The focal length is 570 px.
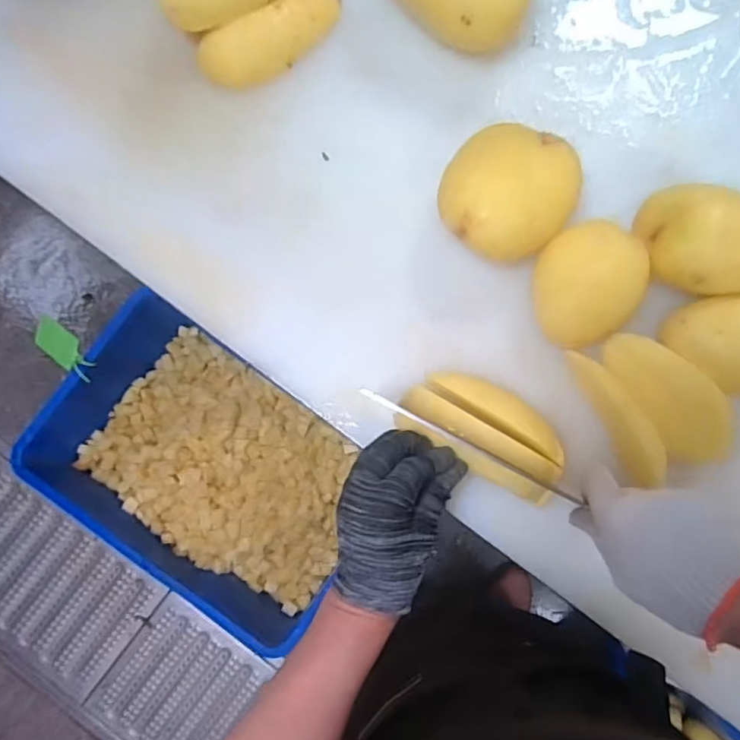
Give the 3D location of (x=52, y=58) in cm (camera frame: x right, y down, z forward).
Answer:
(-26.3, -25.9, 52.6)

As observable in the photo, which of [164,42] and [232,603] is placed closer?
[164,42]

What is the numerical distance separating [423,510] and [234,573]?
0.933 m

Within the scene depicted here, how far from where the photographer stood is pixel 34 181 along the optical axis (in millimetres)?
512

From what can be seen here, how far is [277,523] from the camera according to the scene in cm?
119.3

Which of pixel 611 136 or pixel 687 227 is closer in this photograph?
pixel 687 227

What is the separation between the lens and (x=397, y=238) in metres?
0.494

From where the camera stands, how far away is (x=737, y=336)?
40.7cm

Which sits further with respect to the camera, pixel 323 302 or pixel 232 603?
pixel 232 603

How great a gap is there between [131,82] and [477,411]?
40.3 cm

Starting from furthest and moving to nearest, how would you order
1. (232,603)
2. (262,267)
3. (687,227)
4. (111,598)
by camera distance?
1. (111,598)
2. (232,603)
3. (262,267)
4. (687,227)

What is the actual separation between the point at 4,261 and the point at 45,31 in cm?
118.1

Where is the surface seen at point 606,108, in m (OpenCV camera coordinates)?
(0.213, -0.233, 0.507)

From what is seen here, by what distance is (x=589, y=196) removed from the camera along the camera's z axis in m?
0.492

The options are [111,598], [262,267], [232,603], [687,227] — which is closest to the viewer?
[687,227]

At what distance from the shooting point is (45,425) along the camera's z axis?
1.163 metres

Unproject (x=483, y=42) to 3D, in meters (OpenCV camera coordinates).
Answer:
(0.093, -0.261, 0.469)

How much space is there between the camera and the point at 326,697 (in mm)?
349

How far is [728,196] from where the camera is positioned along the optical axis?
0.406m

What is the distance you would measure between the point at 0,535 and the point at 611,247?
1.568m

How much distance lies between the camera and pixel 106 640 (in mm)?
1364

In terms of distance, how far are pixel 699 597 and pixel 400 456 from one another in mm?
201

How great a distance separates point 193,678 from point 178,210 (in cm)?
118.7
